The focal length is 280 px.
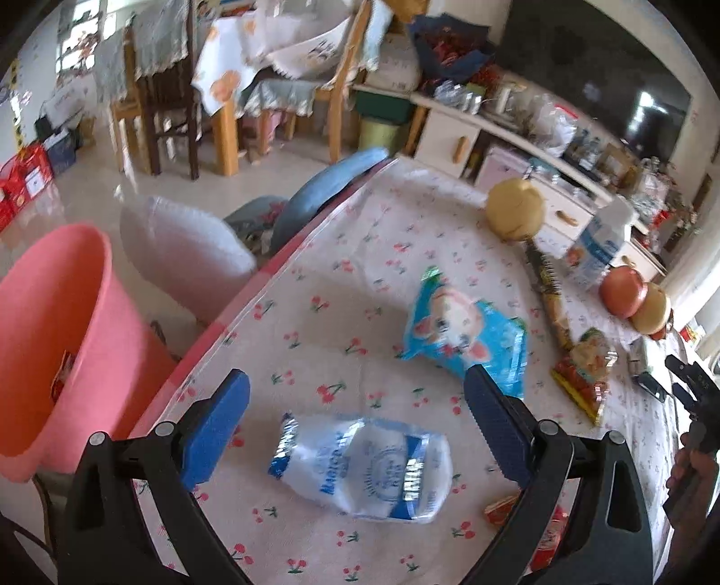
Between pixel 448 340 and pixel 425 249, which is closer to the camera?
pixel 448 340

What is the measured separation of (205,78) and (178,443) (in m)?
1.192

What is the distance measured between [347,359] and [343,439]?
0.197 feet

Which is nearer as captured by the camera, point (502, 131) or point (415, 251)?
point (415, 251)

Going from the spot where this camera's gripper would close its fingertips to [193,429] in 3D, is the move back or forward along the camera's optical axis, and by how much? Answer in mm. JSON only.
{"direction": "back", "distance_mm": 64}

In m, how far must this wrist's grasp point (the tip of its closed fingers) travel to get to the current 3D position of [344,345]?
0.054

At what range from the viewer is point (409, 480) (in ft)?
0.375

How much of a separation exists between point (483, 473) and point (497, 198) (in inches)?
11.37

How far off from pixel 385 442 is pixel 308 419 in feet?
0.136

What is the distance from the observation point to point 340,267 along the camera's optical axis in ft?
0.750

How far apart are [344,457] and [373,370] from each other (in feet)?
0.216

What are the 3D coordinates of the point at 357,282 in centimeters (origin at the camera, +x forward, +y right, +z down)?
(22.1, 0.2, -0.9)

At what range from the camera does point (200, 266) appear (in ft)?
0.725

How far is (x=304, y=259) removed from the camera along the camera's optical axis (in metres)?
0.228

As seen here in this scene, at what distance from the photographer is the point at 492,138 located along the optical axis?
1.024 meters

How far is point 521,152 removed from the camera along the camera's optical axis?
1031 millimetres

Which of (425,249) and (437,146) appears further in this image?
(437,146)

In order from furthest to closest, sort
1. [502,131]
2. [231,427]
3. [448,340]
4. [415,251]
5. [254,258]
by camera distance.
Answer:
[502,131] > [415,251] > [254,258] > [448,340] > [231,427]

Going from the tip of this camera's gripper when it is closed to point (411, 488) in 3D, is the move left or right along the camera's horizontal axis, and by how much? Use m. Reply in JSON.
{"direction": "right", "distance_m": 0.029}

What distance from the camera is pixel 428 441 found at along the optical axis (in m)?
0.131

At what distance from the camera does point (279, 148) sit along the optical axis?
54.44 inches

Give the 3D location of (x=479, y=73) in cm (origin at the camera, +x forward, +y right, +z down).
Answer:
(93.2, 61.2, -108.7)

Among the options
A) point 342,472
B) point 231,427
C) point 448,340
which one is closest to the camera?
point 231,427

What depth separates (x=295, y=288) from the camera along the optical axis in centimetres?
20.7

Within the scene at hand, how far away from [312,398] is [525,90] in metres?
1.593

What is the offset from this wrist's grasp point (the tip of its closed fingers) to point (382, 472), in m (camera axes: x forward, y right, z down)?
(-0.015, 0.014, 0.054)

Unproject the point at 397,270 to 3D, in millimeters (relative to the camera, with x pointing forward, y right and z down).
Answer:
(237, 36, -20)
